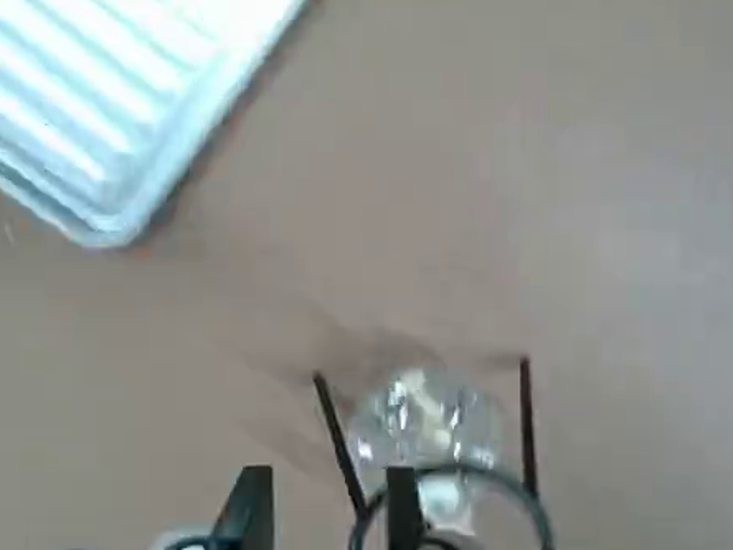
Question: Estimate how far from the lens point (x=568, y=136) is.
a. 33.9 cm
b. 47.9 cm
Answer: a.

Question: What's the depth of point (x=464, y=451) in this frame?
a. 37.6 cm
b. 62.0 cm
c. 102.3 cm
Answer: a.

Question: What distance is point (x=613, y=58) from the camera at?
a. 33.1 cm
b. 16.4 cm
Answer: a.

